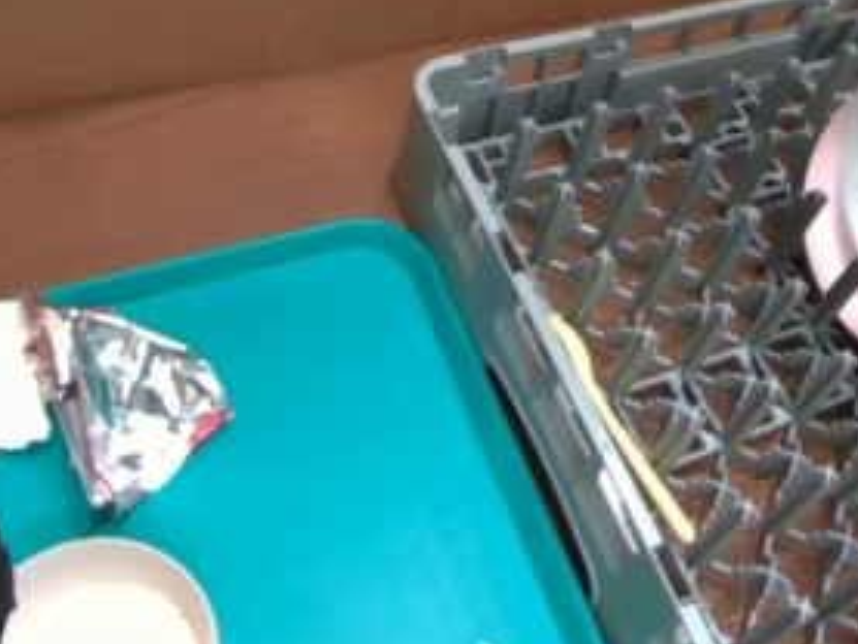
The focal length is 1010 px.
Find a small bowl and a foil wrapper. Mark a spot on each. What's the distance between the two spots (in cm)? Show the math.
Small bowl: pixel (88, 561), depth ≈ 50.5 cm
Foil wrapper: pixel (134, 397), depth ≈ 54.4 cm
Difference across the image ≈ 7.6 cm
Depth difference = 54.4 - 50.5 = 3.9 cm
Total distance = √(difference across the image² + depth difference²) = √(7.6² + 3.9²) = 8.5 cm
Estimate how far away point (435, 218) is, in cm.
64.5
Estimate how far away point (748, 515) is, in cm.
58.5
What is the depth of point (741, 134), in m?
0.758
